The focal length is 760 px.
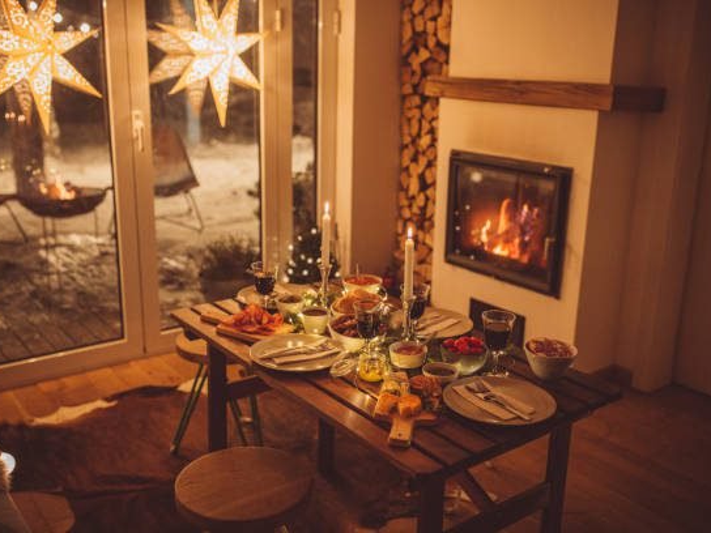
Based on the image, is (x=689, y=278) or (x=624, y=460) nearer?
(x=624, y=460)

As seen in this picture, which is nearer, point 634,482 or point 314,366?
point 314,366

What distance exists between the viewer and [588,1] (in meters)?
3.22

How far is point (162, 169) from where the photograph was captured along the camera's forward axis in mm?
3848

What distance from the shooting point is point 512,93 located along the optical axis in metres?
3.47

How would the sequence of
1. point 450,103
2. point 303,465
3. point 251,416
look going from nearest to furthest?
point 303,465, point 251,416, point 450,103

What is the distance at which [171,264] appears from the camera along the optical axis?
4051mm

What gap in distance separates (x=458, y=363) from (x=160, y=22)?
7.96 feet

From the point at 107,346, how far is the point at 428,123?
6.89 ft

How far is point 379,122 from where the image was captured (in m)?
4.37

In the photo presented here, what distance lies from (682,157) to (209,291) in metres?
2.48

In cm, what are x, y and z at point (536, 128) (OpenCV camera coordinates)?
(83, -64, 351)

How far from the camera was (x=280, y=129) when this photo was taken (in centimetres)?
415

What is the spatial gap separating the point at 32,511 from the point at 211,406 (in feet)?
2.38

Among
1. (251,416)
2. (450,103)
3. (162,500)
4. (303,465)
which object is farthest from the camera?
(450,103)

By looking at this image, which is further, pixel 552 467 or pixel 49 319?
pixel 49 319

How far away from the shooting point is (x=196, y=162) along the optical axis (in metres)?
3.95

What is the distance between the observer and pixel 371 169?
14.5ft

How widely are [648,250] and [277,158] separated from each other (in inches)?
77.6

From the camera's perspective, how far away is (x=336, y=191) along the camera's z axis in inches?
176

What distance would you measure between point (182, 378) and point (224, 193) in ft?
3.36

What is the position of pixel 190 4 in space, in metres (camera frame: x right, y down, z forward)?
(-0.81, -1.29, 3.69)

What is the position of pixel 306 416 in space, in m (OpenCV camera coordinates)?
(-0.22, 0.67, 3.38)
